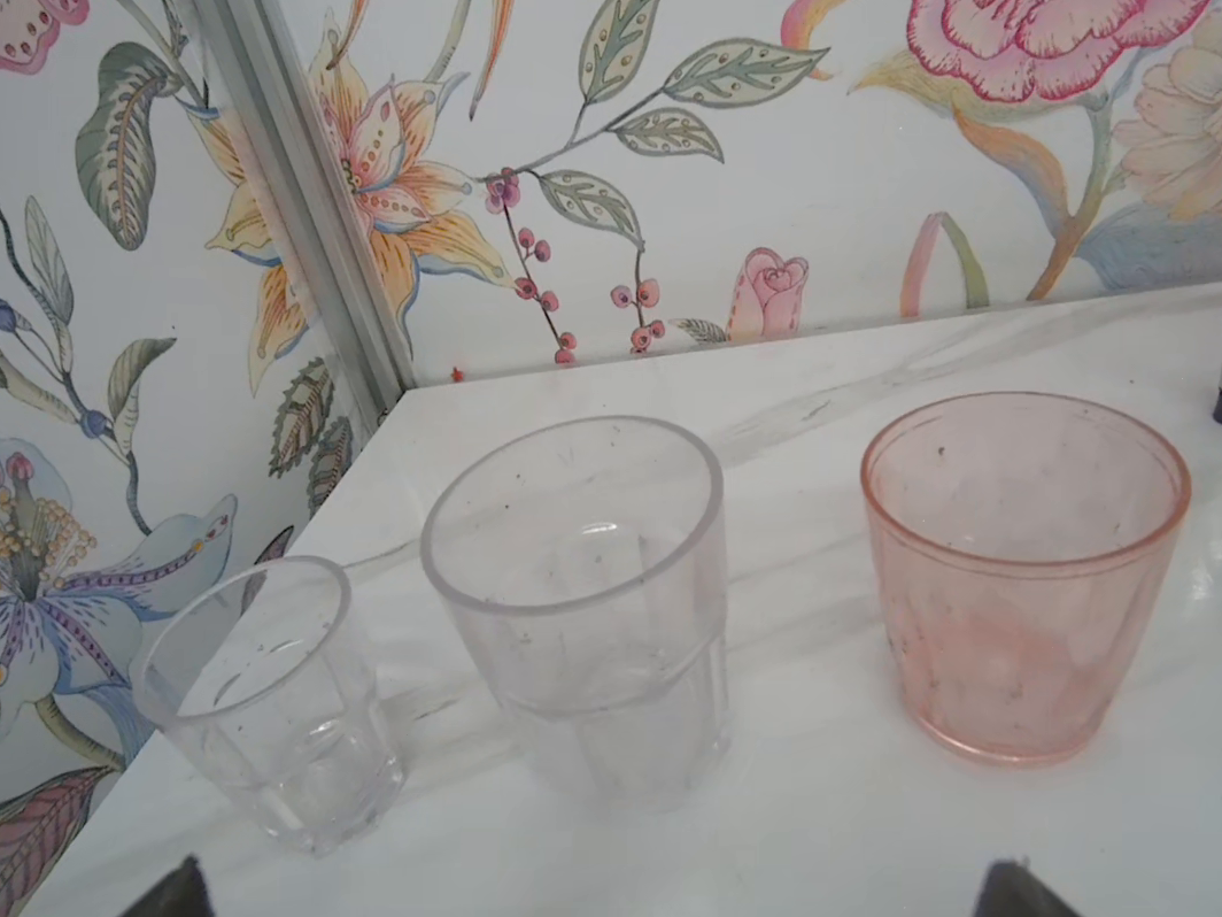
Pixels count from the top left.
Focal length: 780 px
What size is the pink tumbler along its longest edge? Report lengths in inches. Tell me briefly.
around 3.8 in

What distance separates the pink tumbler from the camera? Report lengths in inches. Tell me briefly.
Estimated at 6.8 in.

